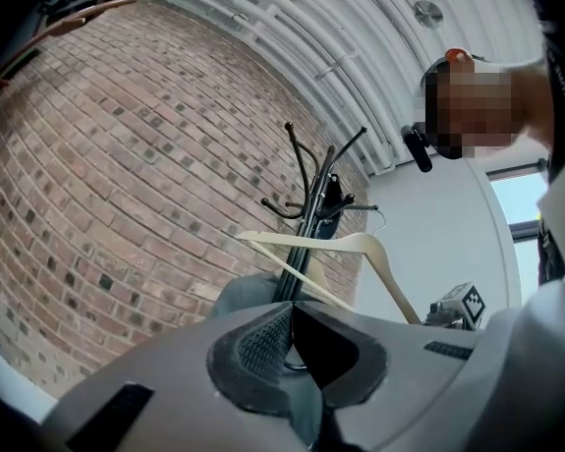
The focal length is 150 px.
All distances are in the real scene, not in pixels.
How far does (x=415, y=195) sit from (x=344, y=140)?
0.84 metres

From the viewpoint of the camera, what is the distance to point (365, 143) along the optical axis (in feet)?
3.81

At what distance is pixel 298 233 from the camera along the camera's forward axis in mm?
353

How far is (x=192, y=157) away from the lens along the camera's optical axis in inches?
18.54

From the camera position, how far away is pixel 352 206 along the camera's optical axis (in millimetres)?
425

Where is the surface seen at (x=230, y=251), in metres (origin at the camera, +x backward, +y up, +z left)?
(-0.518, -0.090, 0.188)

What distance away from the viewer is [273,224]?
0.65 m

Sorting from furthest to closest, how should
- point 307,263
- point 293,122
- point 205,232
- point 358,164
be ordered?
point 358,164, point 293,122, point 205,232, point 307,263

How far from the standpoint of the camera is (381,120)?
2.860ft

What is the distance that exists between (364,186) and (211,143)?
141.2cm

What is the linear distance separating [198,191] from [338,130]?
1.31 meters

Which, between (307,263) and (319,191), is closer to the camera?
(307,263)

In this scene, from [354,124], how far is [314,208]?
117.9 cm

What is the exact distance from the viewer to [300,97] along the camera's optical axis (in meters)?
0.95

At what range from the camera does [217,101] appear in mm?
547

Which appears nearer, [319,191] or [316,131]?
[319,191]

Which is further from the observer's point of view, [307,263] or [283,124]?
[283,124]

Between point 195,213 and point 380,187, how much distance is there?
165.7cm

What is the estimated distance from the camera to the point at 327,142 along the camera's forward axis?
106.2 centimetres

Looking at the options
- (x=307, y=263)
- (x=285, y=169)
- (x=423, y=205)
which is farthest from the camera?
(x=423, y=205)

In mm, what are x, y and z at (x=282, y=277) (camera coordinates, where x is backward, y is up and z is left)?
(-298, -107, 1)

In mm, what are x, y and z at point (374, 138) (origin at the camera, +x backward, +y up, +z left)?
(-1010, 746, -761)

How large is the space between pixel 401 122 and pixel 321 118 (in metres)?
0.87
